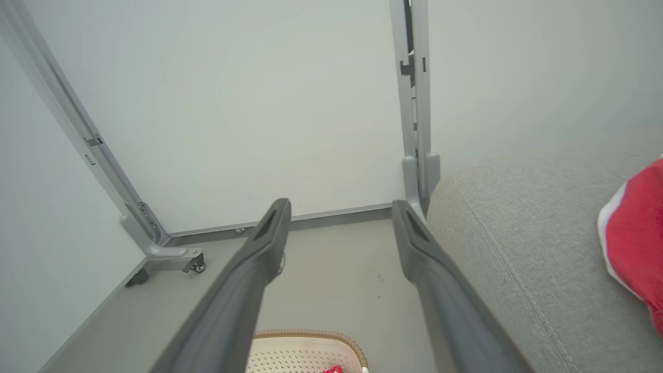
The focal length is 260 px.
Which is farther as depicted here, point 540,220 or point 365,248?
point 365,248

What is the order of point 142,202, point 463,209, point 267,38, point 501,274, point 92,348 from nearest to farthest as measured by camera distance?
1. point 501,274
2. point 463,209
3. point 267,38
4. point 92,348
5. point 142,202

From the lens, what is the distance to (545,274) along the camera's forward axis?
0.791ft

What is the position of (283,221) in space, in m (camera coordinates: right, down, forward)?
(-0.019, 0.015, 0.103)

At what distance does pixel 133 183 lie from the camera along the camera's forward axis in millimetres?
890

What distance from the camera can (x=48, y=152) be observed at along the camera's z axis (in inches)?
24.91

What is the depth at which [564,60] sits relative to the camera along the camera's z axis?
1.974 ft

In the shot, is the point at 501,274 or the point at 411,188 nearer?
the point at 501,274

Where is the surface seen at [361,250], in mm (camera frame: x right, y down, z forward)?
(96, 204, 788)

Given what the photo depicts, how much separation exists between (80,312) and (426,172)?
1.048 meters

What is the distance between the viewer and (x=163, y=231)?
0.989 metres

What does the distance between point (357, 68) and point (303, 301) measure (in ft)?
2.067

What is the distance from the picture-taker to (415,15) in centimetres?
59.6

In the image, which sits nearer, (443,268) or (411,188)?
(443,268)

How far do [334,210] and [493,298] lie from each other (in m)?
0.632

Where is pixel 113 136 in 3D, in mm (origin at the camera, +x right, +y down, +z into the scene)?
(-703, -157, 805)

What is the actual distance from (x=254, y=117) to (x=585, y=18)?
85.8 centimetres

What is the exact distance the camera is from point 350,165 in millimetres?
795

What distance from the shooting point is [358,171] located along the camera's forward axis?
0.802m

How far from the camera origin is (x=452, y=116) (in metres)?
0.695

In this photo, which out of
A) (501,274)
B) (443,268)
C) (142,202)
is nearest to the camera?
(443,268)

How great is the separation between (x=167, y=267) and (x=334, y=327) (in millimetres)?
695

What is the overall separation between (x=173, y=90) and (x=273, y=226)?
31.80 inches
